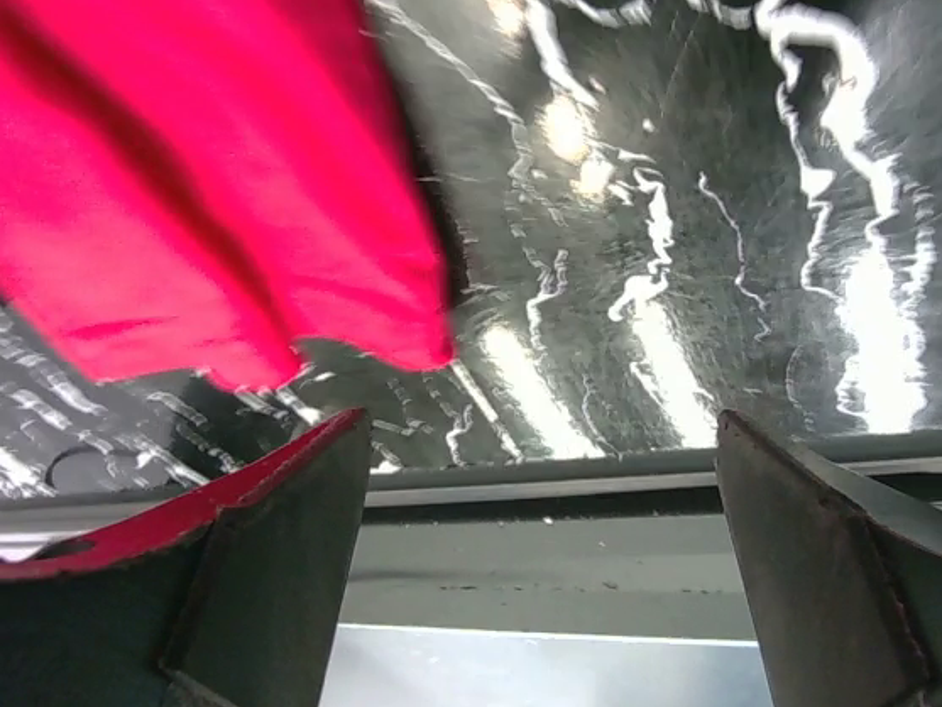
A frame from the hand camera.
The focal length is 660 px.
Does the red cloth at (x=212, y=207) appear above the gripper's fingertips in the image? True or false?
true
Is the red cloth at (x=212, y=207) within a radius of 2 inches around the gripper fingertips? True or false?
false
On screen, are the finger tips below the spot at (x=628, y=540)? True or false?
false
